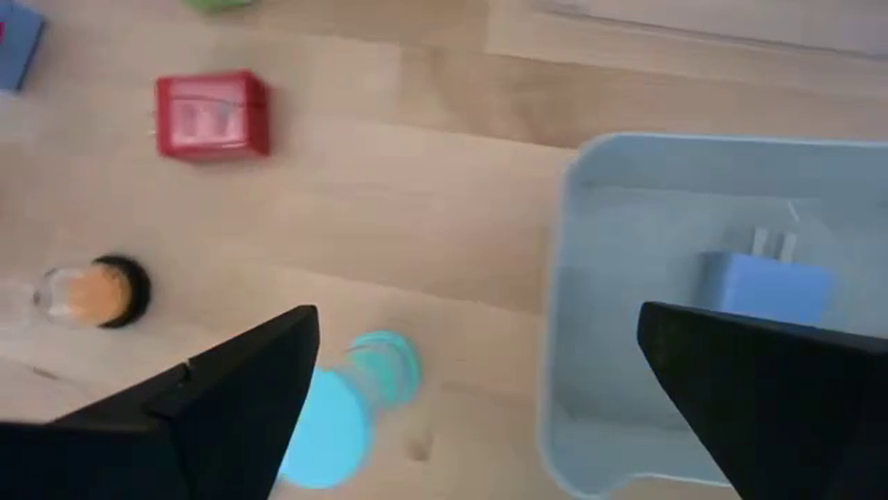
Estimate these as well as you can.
**Down or up in the image: which way moves the gripper away from the mint-green hourglass?**
up

**which direction does the blue plug block at pixel [763, 289] need to be dragged to reach the grey tray at pixel [597, 278], right or left?**
left

**in the photo, does the grey tray at pixel [597, 278] have to go down or up to get to the mint-green hourglass?**
down

**In what sideways direction, relative to this photo, does the mint-green hourglass have to be moved to line up with the gripper?**
right

**Down or up in the picture: which way must the blue plug block at pixel [763, 289] go to end up at the mint-green hourglass?**
down

